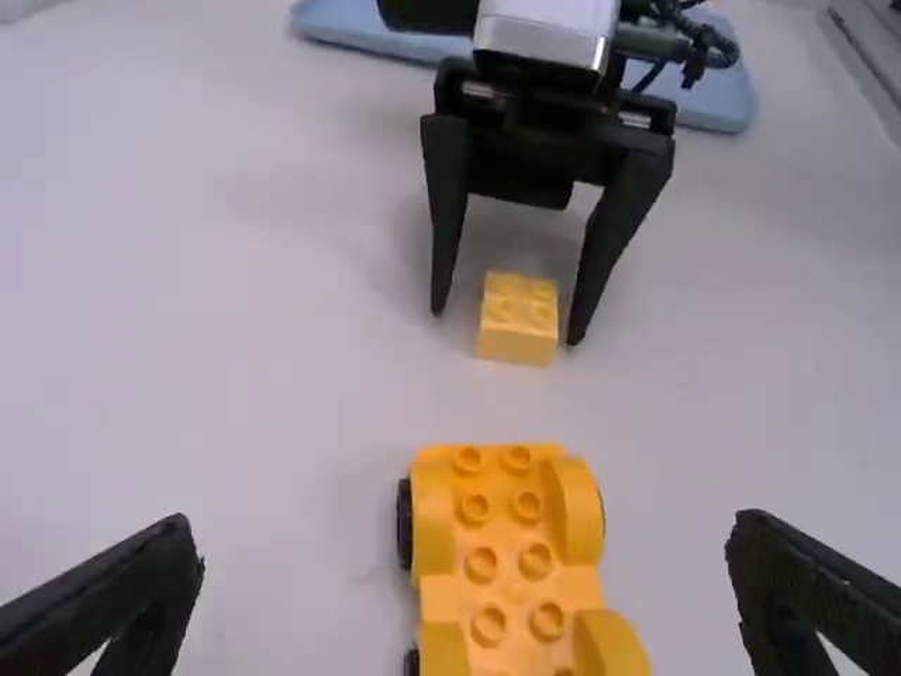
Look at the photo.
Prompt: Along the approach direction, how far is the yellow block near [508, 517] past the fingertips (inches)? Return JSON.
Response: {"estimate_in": 2.2}

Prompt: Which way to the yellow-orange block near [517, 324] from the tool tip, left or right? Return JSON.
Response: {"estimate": "right"}

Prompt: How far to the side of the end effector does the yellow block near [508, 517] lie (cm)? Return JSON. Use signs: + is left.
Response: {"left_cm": -1.3}

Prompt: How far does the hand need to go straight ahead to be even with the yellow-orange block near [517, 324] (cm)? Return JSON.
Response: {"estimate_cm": 13.3}

